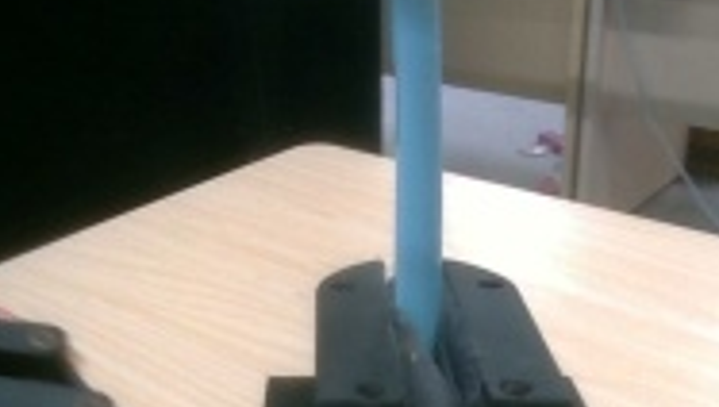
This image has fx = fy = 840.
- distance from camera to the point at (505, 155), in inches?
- 91.8 inches
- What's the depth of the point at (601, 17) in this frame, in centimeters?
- 163.2 centimeters
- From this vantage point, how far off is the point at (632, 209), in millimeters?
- 1931 millimeters
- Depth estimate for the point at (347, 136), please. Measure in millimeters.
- 1531 millimeters
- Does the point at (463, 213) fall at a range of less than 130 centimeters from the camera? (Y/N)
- Y
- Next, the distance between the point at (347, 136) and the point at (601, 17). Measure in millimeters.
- 541 millimeters
